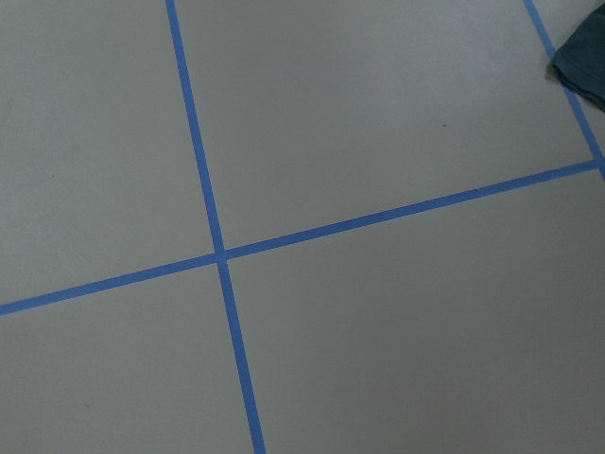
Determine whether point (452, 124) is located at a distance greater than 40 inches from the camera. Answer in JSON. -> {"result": false}
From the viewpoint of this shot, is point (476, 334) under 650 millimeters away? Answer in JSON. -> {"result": true}
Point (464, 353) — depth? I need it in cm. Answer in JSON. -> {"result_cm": 41.0}
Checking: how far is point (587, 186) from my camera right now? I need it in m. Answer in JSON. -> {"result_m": 0.447}
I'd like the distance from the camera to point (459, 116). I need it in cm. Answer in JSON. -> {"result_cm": 46.9}
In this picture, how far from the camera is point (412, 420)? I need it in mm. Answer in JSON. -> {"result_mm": 397}
